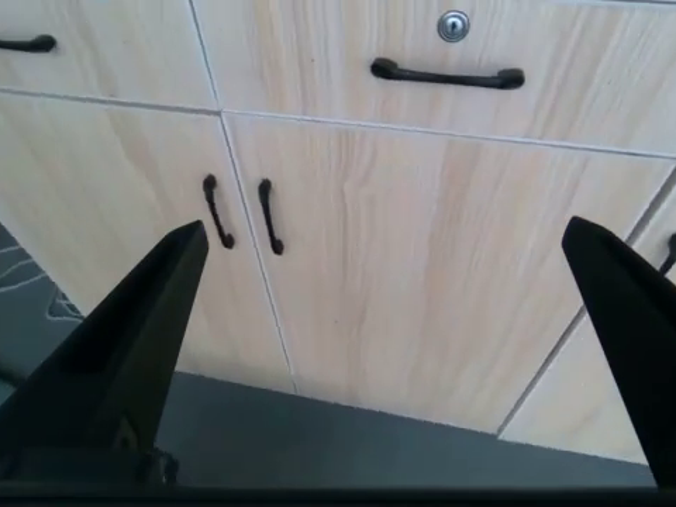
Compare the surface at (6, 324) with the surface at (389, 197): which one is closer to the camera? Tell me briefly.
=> That's the surface at (389, 197).
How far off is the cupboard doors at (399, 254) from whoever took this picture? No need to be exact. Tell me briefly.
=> The camera is 58 cm from the cupboard doors at (399, 254).
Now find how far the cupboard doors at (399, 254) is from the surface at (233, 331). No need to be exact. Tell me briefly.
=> Best guess: 39 cm.
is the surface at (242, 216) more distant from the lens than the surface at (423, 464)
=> no
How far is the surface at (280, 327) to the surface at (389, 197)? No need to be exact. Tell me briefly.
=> ~36 cm
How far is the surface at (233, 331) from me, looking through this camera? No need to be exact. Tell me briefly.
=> 83 cm from the camera.
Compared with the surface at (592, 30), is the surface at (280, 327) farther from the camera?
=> yes
